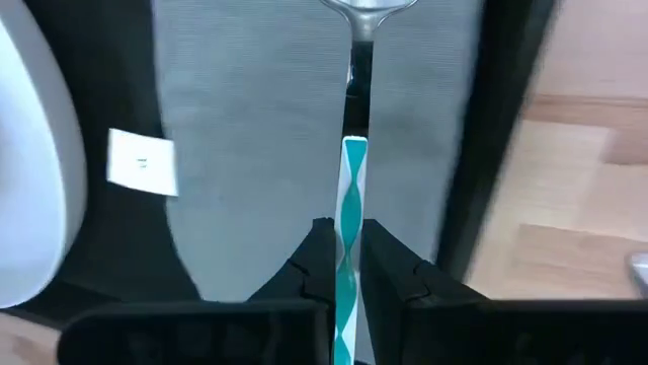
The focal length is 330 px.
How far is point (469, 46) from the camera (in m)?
0.111
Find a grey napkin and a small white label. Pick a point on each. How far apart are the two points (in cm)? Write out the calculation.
Grey napkin: at (253, 132), depth ≈ 14.1 cm
Small white label: at (142, 162), depth ≈ 15.3 cm
Gap across the image ≈ 5.6 cm
Depth gap = 15.3 − 14.1 = 1.2 cm
Distance = √(gap across the image² + depth gap²) = √(5.6² + 1.2²) = 5.7 cm
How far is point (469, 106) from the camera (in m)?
0.118
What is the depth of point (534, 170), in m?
0.133
